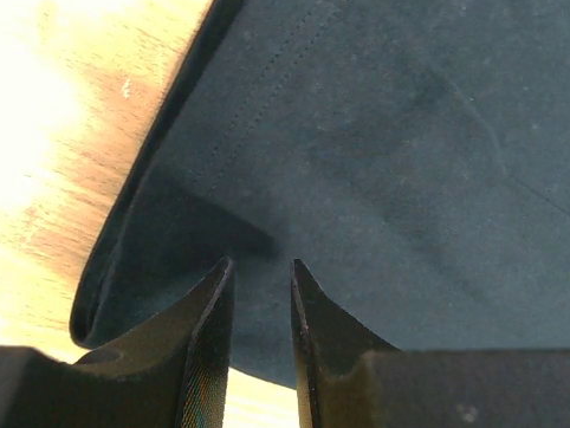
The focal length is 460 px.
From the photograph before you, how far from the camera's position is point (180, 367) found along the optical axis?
2.85 inches

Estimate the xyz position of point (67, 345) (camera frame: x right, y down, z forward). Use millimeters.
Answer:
(-74, 45, 155)

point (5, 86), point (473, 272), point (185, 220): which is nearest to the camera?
point (5, 86)

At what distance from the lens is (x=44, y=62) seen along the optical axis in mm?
120

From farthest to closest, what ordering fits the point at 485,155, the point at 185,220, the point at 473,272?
the point at 473,272 > the point at 485,155 > the point at 185,220

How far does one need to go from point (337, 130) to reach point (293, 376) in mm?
99

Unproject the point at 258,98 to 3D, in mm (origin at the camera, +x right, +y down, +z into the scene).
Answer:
(-8, -34, 138)

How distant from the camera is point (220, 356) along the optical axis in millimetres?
112

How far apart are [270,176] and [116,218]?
4.9 cm

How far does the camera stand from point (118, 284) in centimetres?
14.3

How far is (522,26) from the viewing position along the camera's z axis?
0.152 metres

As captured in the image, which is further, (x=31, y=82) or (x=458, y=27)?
(x=458, y=27)

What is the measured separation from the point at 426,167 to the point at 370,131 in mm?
27

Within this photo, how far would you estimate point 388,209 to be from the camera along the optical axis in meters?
0.167

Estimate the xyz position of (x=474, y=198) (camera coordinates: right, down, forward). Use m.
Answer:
(0.072, -0.006, 0.175)

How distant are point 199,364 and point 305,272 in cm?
5.1

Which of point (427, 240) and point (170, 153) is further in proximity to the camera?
point (427, 240)

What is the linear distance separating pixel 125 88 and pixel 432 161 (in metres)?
0.104

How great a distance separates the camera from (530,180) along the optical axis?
179 millimetres

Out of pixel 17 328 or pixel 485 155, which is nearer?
pixel 17 328

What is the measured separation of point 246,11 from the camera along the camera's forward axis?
0.128m

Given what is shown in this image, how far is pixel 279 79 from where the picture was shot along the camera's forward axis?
0.452 feet

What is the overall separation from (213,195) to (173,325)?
0.193 feet
